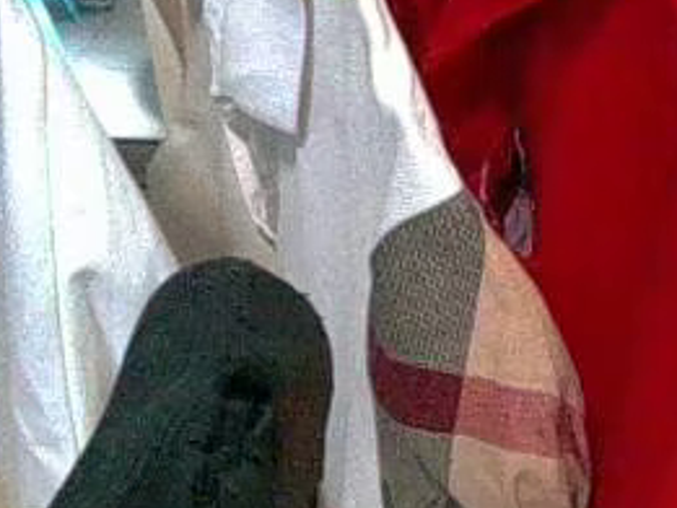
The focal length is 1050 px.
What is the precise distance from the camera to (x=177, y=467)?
70 mm

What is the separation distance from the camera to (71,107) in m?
0.320

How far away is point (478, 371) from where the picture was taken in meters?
0.277

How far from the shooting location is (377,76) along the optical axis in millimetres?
281

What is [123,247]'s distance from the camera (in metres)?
0.333

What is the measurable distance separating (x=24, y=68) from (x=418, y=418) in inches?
5.86

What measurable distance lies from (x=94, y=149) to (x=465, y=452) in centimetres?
14.3

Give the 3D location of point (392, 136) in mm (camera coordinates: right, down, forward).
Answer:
(15, -32, 279)

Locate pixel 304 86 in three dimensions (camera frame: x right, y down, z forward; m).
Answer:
(-0.010, -0.051, 0.318)

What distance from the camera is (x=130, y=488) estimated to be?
67 mm

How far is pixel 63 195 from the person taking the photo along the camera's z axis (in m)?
0.314

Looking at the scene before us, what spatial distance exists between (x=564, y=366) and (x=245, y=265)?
0.670 ft

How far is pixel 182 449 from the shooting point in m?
0.071

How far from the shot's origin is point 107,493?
6.7 cm

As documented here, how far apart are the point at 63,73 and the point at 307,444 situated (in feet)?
0.832

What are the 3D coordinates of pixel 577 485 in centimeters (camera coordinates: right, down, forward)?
(6.9, 6.7, 29.8)
